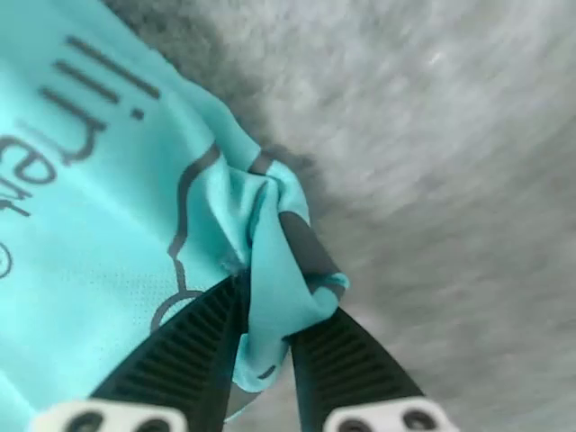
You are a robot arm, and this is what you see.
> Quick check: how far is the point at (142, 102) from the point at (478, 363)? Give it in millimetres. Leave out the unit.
136
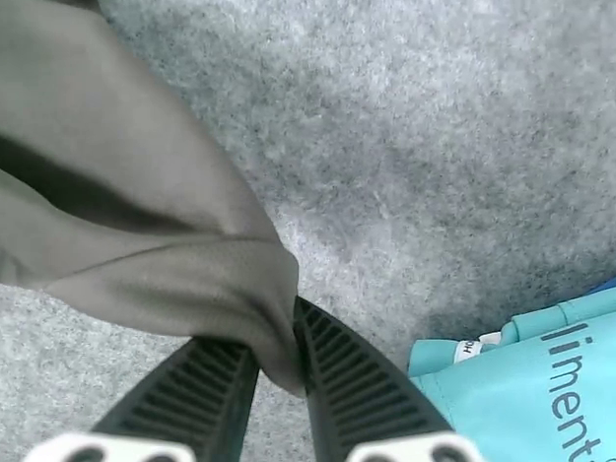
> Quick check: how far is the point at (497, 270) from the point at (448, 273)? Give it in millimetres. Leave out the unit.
24
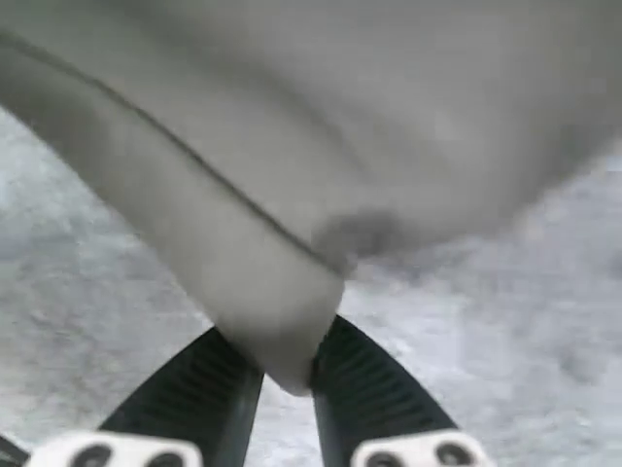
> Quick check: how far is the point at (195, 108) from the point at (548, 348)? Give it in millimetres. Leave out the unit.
152
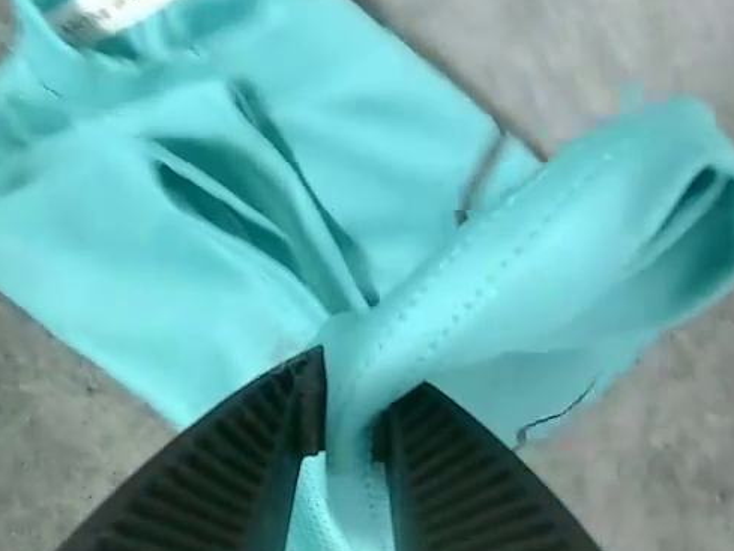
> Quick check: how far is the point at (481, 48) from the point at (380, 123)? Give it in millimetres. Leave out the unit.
37
